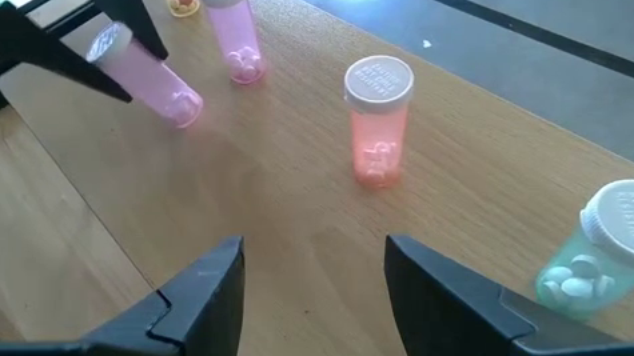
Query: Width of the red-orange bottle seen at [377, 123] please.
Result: about 24 mm
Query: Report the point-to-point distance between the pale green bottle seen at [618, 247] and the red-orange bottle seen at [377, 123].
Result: about 87 mm
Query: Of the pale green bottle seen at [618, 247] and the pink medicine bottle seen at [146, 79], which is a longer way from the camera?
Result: the pink medicine bottle
